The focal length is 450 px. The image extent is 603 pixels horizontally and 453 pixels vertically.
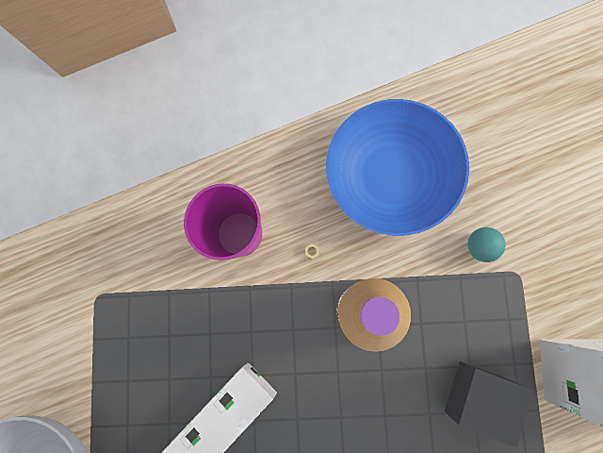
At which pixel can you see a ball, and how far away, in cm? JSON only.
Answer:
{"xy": [486, 244], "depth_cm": 48.7}

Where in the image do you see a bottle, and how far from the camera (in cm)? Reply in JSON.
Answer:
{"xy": [374, 314], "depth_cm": 35.6}

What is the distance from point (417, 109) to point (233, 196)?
0.772 ft

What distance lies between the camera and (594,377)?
0.40m

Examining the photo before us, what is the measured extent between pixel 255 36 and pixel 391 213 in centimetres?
109.3

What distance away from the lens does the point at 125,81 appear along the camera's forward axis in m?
1.42

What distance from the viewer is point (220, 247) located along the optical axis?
0.53 metres

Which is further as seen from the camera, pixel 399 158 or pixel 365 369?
pixel 399 158

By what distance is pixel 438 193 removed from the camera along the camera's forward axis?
524mm

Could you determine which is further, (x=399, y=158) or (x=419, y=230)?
(x=399, y=158)

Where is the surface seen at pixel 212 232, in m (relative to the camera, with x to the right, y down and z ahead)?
(-0.104, 0.007, 0.525)

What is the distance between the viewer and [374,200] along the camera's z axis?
53.8 cm

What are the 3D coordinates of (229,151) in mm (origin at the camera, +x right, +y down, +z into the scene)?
(-91, -94, 565)

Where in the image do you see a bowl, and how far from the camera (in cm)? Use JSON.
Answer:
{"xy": [398, 167], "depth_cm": 54.3}

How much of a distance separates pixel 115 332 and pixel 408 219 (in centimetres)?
37.2

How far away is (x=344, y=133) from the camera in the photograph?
52.6 centimetres

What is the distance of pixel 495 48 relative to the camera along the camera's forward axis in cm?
56.4

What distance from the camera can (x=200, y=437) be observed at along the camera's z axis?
47.5 cm

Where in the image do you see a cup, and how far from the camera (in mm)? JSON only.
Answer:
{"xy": [223, 223], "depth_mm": 546}

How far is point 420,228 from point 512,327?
155mm

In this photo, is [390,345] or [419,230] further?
[419,230]
